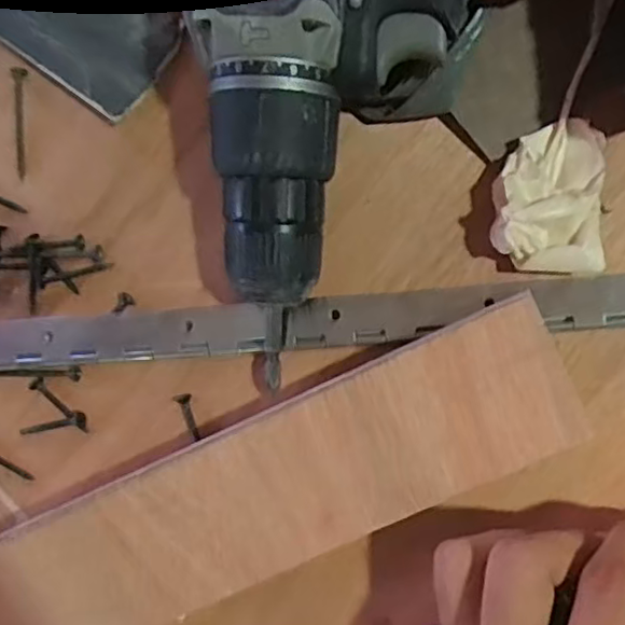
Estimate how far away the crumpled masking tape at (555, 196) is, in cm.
27.5
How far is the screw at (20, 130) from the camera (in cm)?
31.4
